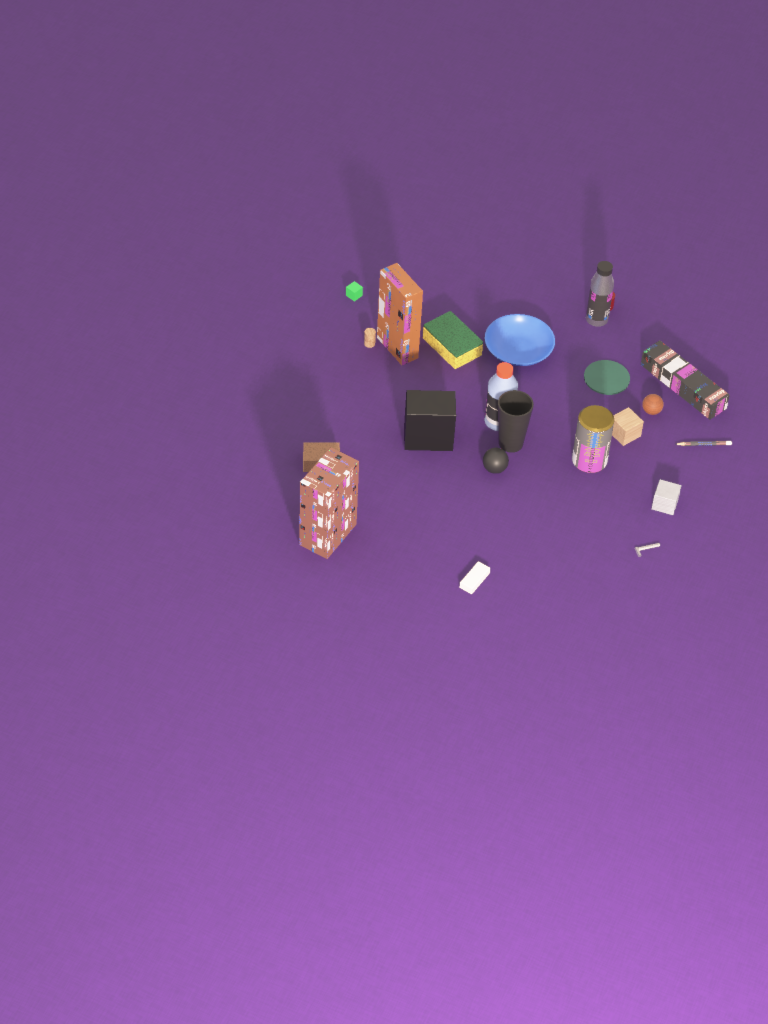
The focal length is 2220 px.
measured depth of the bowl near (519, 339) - 14.2 feet
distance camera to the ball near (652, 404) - 13.8 feet
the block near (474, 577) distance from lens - 12.9 feet
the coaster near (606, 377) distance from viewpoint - 14.0 feet
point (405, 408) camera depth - 13.5 feet
